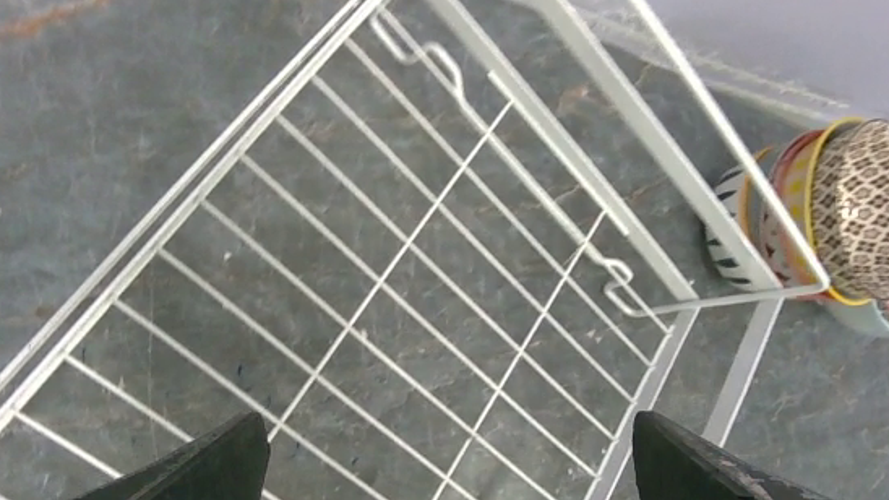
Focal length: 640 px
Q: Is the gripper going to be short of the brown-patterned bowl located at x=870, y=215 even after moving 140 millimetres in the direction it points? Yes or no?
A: yes
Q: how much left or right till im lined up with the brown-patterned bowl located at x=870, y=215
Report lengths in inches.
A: 10.4 inches to the right
